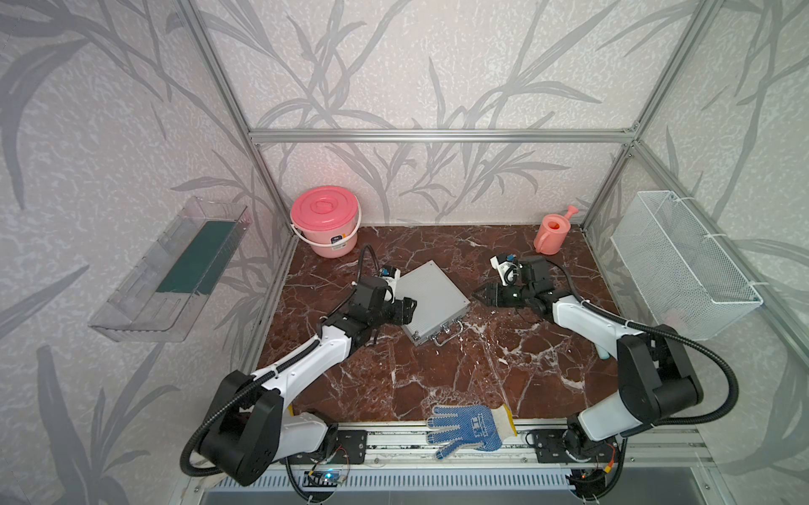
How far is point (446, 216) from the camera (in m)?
1.251
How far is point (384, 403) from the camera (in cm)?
82.0
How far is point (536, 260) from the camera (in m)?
0.725
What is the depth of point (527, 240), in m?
1.191
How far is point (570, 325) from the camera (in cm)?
61.9
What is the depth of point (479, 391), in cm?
83.9
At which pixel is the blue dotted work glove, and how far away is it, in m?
(477, 427), 0.777 m
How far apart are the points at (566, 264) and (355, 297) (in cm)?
79.9
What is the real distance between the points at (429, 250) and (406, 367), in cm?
44.8
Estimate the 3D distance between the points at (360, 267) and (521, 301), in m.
0.402
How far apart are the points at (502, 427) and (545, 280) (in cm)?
38.7
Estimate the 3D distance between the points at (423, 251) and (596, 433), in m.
0.739
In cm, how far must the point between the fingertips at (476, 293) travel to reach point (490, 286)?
9.2
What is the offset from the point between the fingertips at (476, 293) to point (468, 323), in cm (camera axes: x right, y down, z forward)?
-1.4, 10.2, 7.2
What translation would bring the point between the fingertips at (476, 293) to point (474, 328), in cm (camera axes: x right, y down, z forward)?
0.2, 11.6, 6.0
